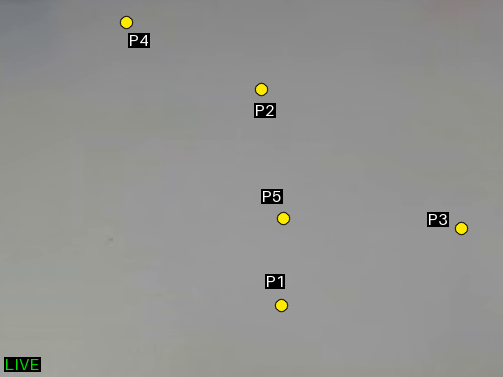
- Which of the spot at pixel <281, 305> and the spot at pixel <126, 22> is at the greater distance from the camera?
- the spot at pixel <126, 22>
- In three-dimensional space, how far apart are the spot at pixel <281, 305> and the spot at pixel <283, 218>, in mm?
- ~49 mm
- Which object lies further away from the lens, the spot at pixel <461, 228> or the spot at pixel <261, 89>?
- the spot at pixel <261, 89>
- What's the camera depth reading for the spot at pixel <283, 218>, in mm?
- ~322 mm
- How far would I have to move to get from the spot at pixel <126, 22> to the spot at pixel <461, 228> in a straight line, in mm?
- ~245 mm
